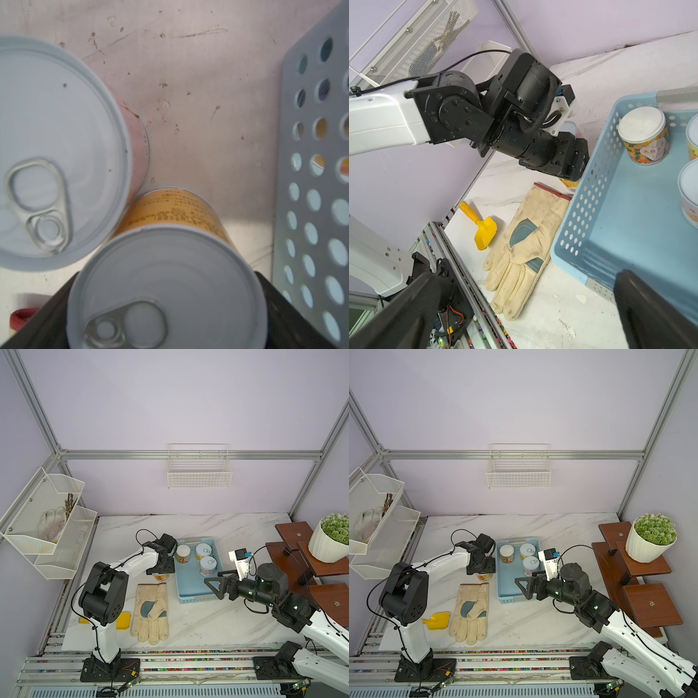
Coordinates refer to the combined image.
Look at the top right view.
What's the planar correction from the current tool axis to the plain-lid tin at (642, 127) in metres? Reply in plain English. 0.18 m to the right and 0.01 m up to line up with the plain-lid tin at (642, 127).
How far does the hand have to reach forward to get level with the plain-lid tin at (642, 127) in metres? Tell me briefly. 0.24 m more.
